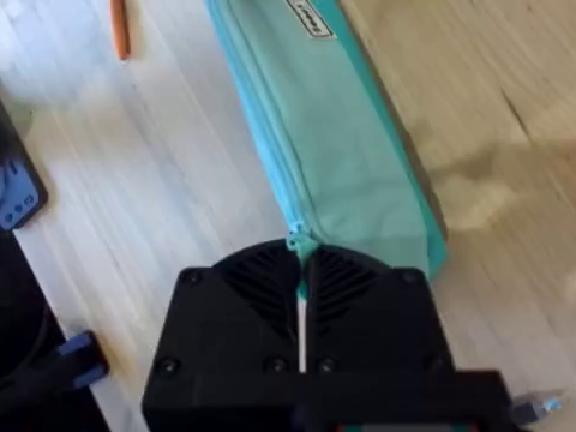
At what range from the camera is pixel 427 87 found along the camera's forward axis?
0.896ft

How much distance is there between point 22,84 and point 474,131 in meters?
0.411

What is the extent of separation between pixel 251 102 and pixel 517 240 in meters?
0.180

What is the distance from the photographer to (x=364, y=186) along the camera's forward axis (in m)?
0.227

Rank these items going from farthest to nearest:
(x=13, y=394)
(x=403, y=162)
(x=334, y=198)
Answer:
(x=13, y=394) > (x=403, y=162) > (x=334, y=198)

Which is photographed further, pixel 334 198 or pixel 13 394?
pixel 13 394

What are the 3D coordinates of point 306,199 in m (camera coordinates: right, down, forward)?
(0.009, -0.008, 0.214)

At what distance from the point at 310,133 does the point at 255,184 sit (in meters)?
0.121

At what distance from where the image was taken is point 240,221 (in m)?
0.345

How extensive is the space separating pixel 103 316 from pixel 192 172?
175 millimetres

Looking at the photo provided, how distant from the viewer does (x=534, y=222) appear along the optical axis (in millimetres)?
260

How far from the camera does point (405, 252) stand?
9.26 inches

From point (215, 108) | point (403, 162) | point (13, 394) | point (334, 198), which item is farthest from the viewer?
point (13, 394)

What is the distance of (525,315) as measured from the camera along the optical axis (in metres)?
0.269

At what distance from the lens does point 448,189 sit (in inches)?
10.92

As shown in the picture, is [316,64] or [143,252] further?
[143,252]

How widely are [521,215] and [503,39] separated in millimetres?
105

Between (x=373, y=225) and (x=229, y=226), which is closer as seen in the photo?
(x=373, y=225)

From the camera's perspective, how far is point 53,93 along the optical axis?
411 millimetres

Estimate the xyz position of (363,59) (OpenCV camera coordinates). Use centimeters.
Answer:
(4.8, -10.0, 27.6)

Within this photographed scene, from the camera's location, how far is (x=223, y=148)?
0.342 m

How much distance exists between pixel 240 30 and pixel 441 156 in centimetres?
14.4

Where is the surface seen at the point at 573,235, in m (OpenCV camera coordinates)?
(0.166, 0.012, 0.252)
